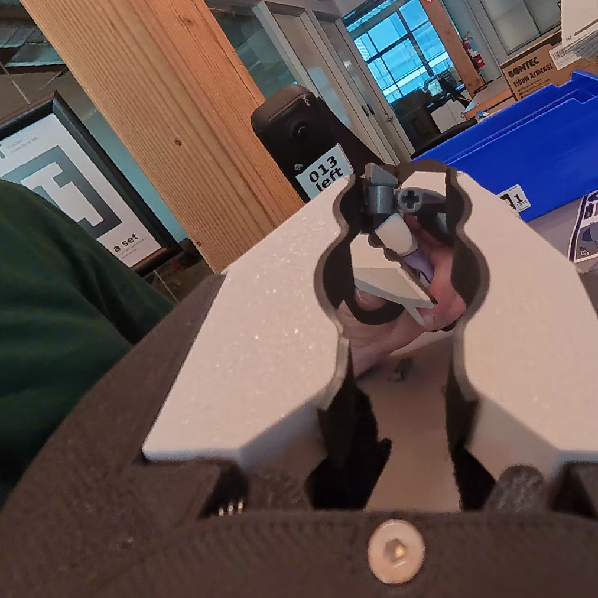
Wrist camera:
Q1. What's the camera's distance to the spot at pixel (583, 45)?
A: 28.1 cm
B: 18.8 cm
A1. A

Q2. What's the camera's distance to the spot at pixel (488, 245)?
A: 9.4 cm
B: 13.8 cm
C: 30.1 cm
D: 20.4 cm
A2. A

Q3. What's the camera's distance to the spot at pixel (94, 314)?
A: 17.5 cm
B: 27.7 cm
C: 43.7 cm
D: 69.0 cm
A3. C

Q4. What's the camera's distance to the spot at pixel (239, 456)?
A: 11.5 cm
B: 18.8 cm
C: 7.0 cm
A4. C

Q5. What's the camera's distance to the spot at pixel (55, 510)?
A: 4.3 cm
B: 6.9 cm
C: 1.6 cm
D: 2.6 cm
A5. B

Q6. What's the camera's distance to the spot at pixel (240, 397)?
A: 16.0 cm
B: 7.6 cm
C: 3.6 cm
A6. B

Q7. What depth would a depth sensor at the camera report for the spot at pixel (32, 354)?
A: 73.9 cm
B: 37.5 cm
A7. B

